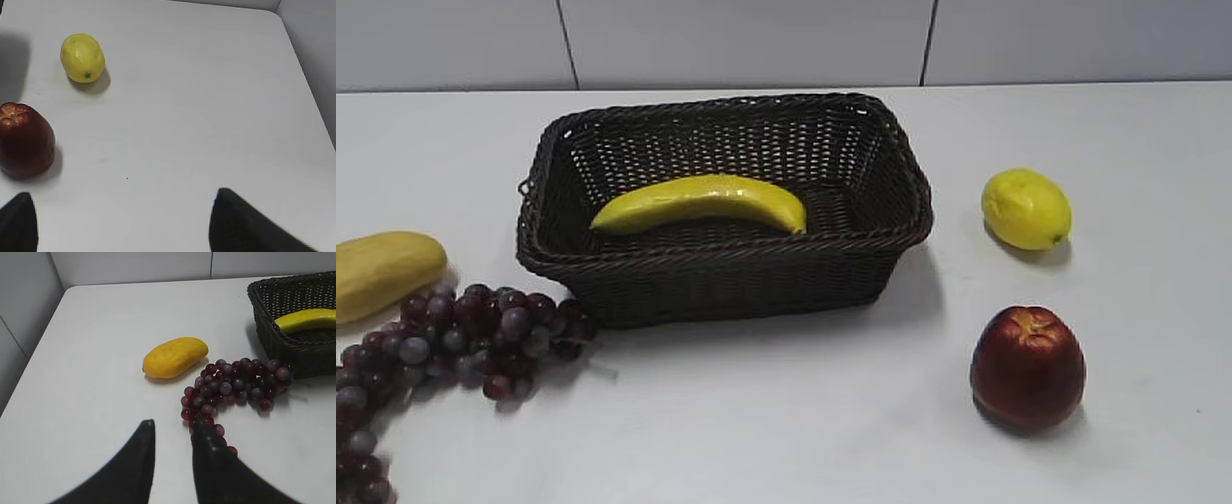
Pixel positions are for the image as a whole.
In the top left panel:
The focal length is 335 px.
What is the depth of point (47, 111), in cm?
45.2
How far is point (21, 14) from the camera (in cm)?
58.9
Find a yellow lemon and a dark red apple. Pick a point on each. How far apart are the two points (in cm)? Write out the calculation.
Yellow lemon: pixel (83, 57), depth: about 43.8 cm
Dark red apple: pixel (20, 140), depth: about 34.0 cm
Offset across the image: about 12.1 cm
Depth offset = 43.8 - 34.0 = 9.8 cm
Distance = sqrt(offset across the image^2 + depth offset^2) = sqrt(12.1^2 + 9.8^2) = 15.6 cm
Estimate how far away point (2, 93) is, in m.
0.47
